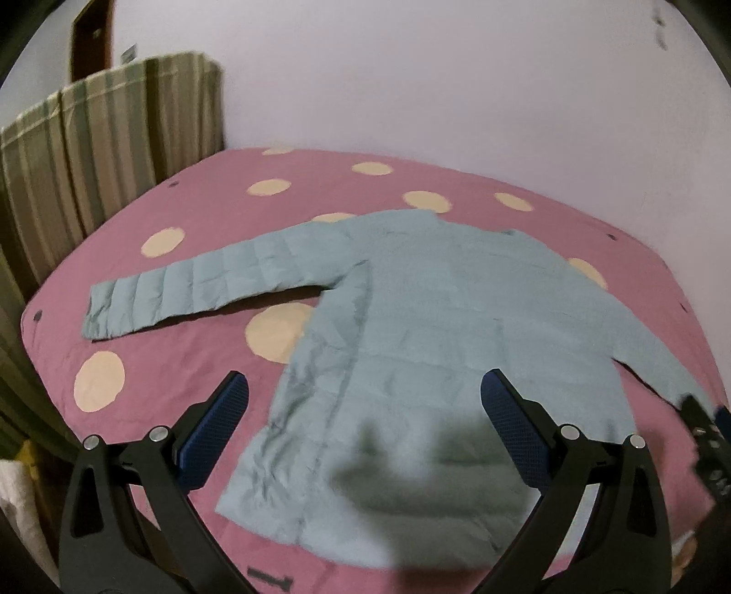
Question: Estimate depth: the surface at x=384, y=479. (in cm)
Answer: Approximately 18.6 centimeters.

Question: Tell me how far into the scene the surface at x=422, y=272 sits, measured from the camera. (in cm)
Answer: Approximately 38.2 centimeters.

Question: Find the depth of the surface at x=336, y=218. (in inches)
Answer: Approximately 20.2 inches.

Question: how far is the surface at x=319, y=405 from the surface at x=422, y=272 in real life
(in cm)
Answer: Approximately 23.0 centimeters.

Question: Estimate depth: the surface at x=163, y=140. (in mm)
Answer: Approximately 617 millimeters.

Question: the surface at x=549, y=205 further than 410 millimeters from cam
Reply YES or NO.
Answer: YES.

